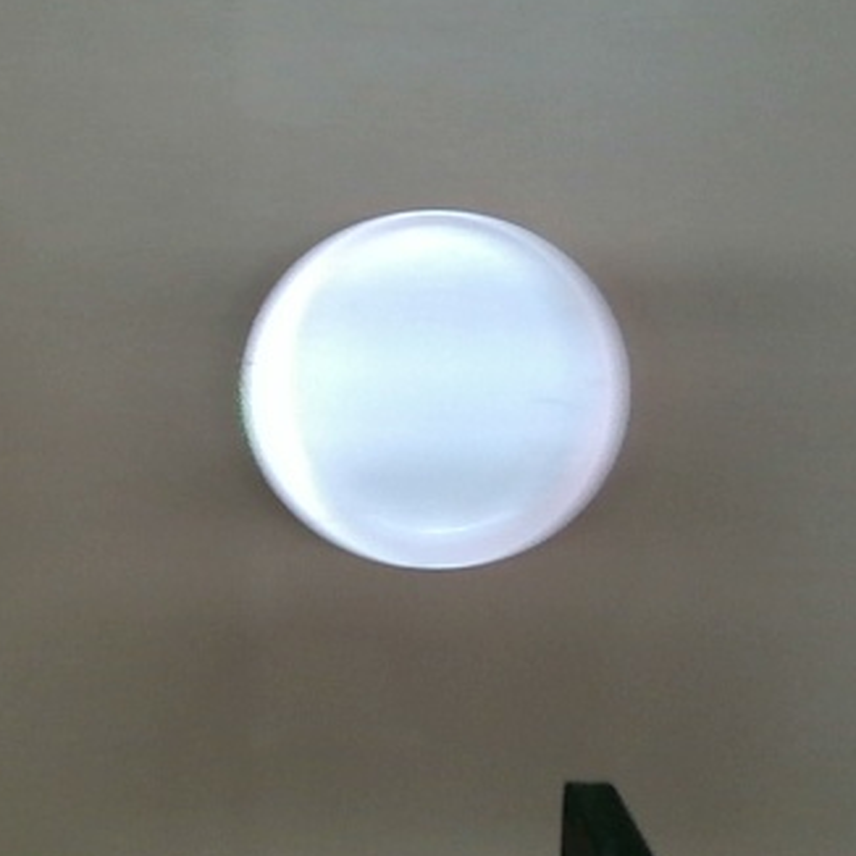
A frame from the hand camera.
Edge to edge, the plate spans 7.6in.
The distance from the camera to the plate is 20.5in.
